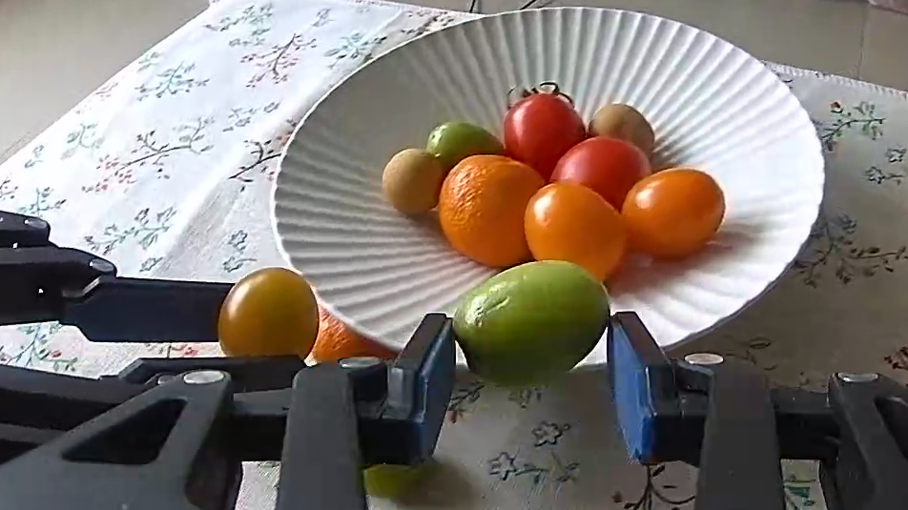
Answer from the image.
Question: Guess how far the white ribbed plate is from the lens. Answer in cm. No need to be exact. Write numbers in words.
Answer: thirty centimetres

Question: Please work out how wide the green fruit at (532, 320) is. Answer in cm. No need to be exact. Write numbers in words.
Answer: three centimetres

